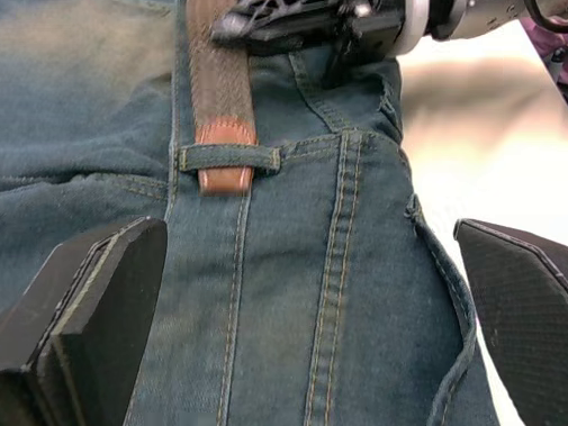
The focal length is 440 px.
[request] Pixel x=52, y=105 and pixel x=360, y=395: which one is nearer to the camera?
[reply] pixel x=360, y=395
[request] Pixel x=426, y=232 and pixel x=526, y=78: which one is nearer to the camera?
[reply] pixel x=426, y=232
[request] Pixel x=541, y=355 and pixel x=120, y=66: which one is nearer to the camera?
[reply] pixel x=541, y=355
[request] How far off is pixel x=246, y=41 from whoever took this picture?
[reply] 10.3 inches
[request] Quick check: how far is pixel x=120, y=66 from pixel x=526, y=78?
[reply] 12.7 inches
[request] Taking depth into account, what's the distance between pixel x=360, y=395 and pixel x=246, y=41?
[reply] 8.0 inches
